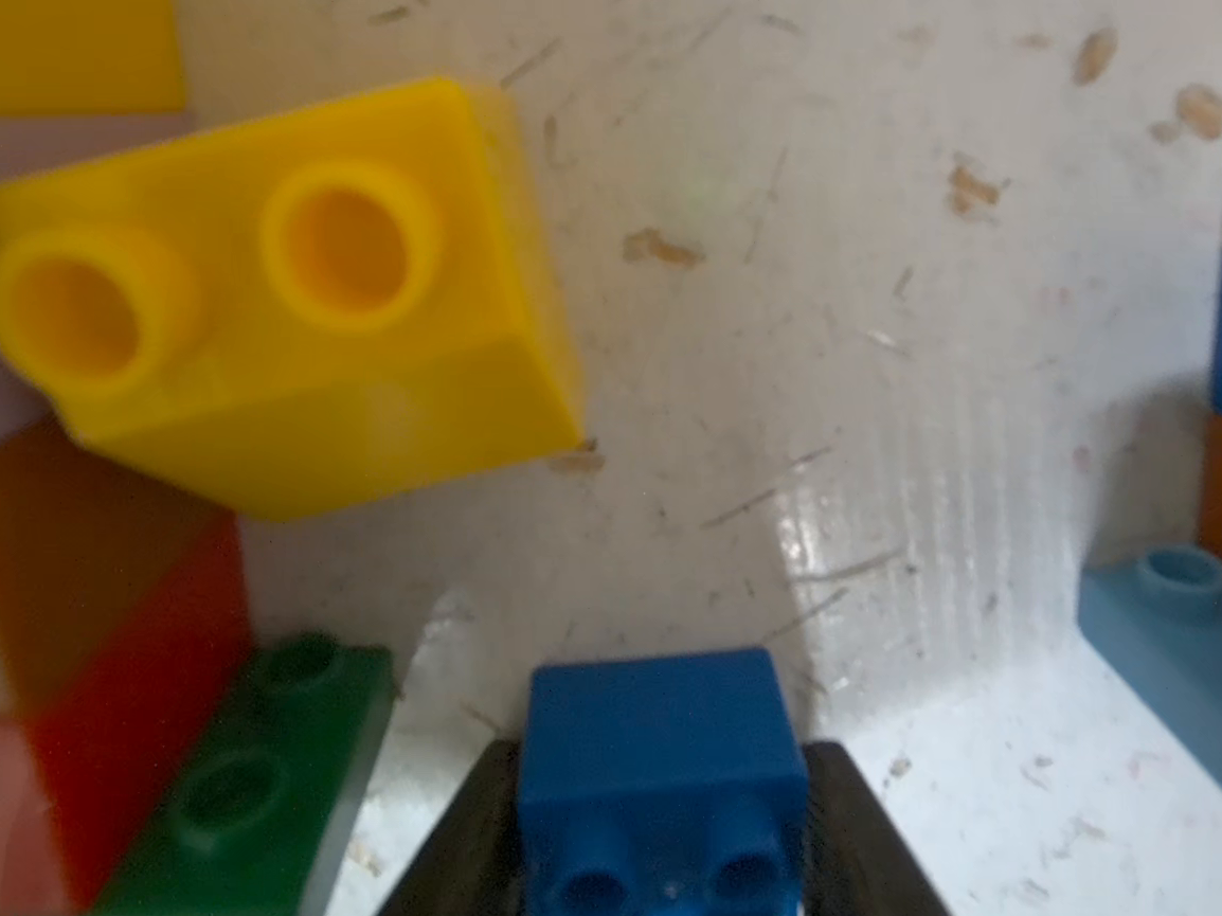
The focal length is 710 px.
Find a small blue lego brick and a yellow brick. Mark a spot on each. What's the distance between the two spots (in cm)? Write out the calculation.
Small blue lego brick: at (660, 805), depth ≈ 7.1 cm
Yellow brick: at (271, 297), depth ≈ 4.6 cm
Gap across the image ≈ 5.1 cm
Depth gap = 7.1 - 4.6 = 2.5 cm
Distance = sqrt(gap across the image^2 + depth gap^2) = sqrt(5.1^2 + 2.5^2) = 5.7 cm
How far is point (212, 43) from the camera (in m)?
0.065
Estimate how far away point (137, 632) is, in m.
0.064
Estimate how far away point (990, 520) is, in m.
0.091
